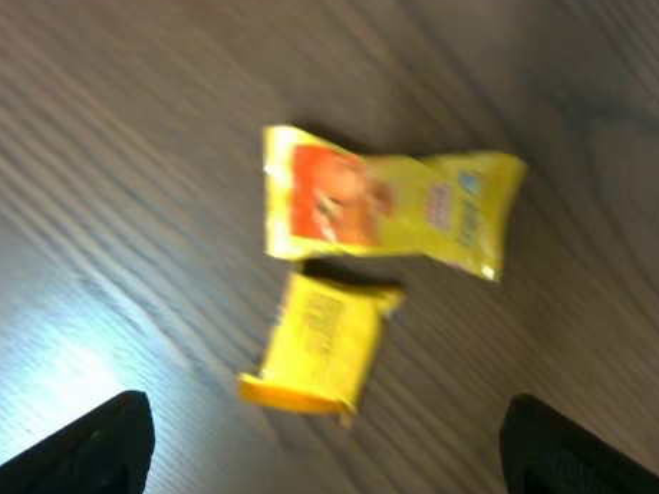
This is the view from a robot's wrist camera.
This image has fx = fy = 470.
The photo places the spot at pixel (217, 478) at a depth of 258 millimeters.
Looking through the camera, the spot at pixel (560, 315) is about 271 millimeters away.
Along the camera's viewing axis, the spot at pixel (5, 315) is 241 millimeters out.
The spot at pixel (633, 193) lies at roughly 271 millimeters from the camera.
From the lens, the spot at pixel (409, 244) is about 230 millimeters away.
Seen from the camera, the spot at pixel (2, 297) lies at a depth of 241 millimeters.
Along the camera's viewing axis, the spot at pixel (537, 296) is 269 millimeters out.
